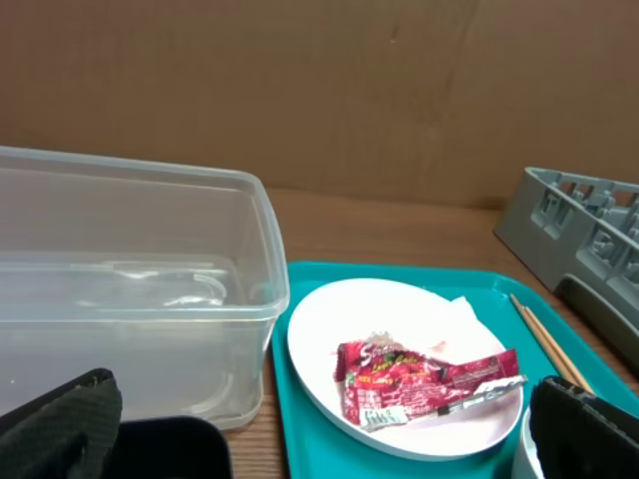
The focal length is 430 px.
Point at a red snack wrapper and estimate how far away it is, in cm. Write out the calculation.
Location: (404, 386)
Opposite edges: (342, 389), (516, 355)
Apparent size = √((516 - 342)² + (389 - 355)²) = 177 px
Physical size ≈ 12.8 cm
Distance from the camera = focal length × physical size / apparent size = 430 × 12.8 / 177 = 31.1 cm
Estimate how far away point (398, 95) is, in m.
0.586
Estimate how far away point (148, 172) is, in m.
0.343
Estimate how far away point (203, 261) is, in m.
0.399
